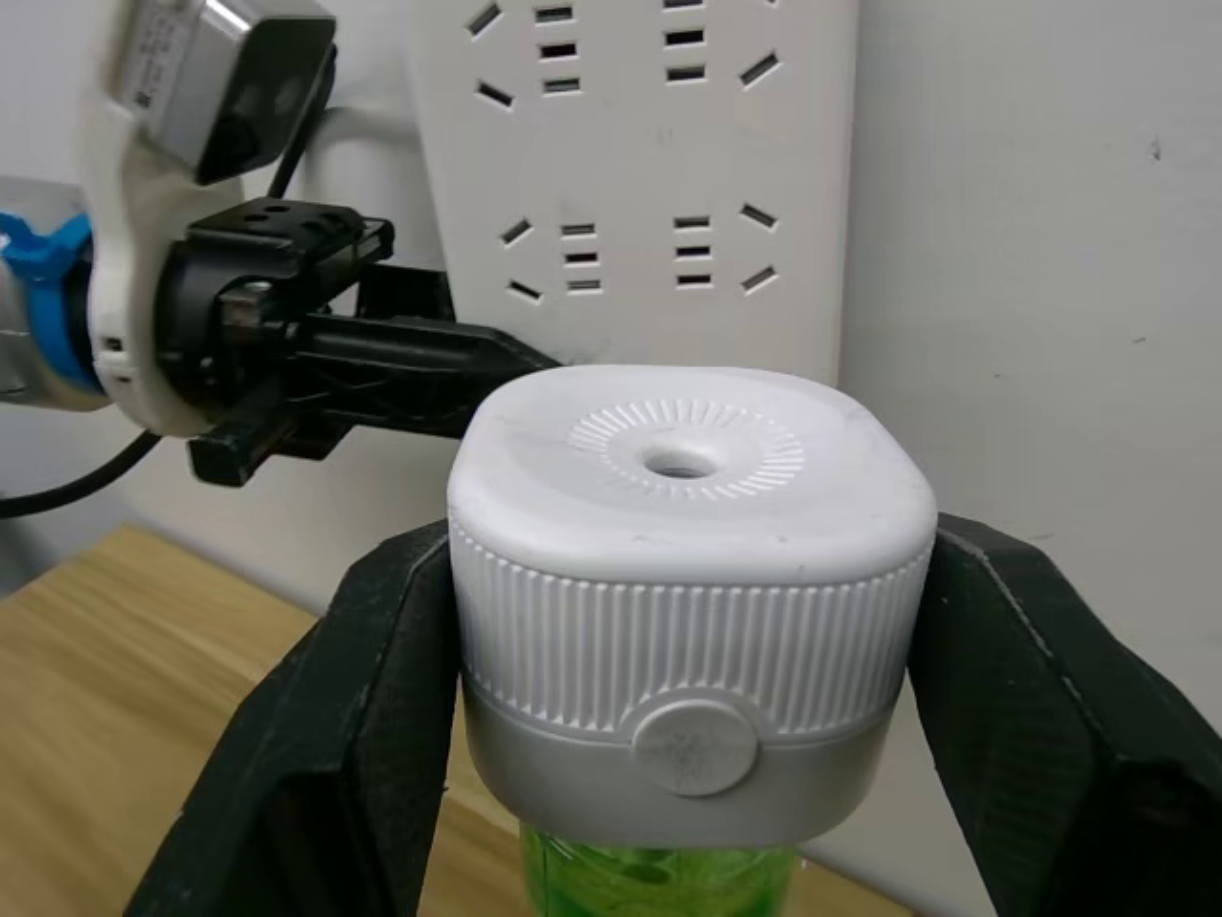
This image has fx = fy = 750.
| the mosquito repellent heater at (694, 597) camera depth (mm) | 71 |
| width of the mosquito repellent heater at (694, 597) in scene (mm) | 50 |
